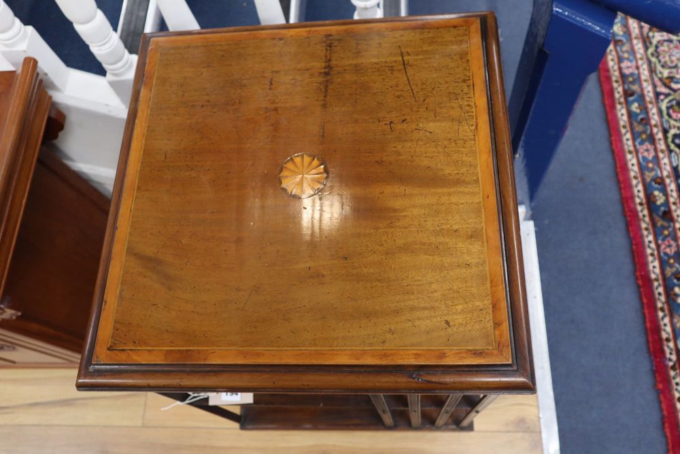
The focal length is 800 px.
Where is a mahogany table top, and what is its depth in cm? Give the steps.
Location: (316, 214)
Endpoints: (102, 265), (510, 167)
Apparent span = sqrt((510 - 102)**2 + (265 - 167)**2) = 420 px
Real span ~ 45.3 cm
Distance from the camera = focal length * real span / apparent span = 800 * 45.3 / 420 = 86.3 cm
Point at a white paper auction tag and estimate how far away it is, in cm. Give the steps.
Location: (230, 398)
Endpoints: (208, 399), (252, 398)
Apparent span = sqrt((252 - 208)**2 + (399 - 398)**2) = 44 px
Real span ~ 6.2 cm
Distance from the camera = focal length * real span / apparent span = 800 * 6.2 / 44 = 112.7 cm
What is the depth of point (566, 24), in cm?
87.9
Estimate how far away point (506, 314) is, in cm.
80.9
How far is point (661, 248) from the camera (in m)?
1.352
